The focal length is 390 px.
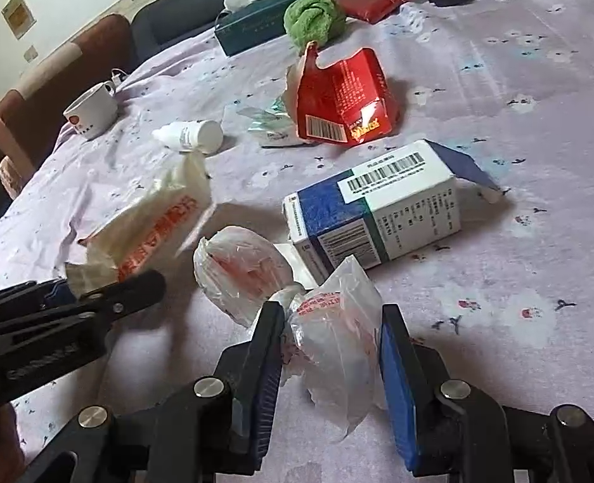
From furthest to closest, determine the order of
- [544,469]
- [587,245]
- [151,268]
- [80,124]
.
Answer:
[80,124] → [151,268] → [587,245] → [544,469]

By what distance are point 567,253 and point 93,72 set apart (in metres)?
2.071

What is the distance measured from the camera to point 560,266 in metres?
0.139

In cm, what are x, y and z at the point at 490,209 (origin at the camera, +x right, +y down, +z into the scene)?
(9.5, -1.5, 17.5)

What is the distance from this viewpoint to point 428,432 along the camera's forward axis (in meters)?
0.069

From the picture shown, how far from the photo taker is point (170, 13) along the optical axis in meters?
1.560

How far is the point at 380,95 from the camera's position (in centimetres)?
24.8

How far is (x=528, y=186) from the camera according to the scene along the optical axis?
0.565 feet

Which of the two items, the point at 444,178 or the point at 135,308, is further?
the point at 135,308

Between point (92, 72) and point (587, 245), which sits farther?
point (92, 72)

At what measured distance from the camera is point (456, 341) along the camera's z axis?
0.466ft

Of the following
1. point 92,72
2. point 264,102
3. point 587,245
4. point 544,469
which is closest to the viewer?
point 544,469

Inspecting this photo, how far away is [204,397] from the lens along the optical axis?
7.7cm

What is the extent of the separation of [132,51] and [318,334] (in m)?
2.145

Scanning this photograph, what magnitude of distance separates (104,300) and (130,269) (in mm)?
34

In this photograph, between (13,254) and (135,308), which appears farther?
(13,254)

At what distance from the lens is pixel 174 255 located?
0.253 m

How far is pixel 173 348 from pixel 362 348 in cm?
12.6

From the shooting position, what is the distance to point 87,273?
19.9cm

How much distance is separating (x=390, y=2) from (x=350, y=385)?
462 mm

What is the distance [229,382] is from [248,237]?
0.273 ft

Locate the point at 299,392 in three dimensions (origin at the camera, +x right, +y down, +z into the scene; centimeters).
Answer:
(0.0, 6.4, 15.6)

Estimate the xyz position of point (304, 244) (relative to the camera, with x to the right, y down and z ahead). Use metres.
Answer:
(0.003, 0.001, 0.169)
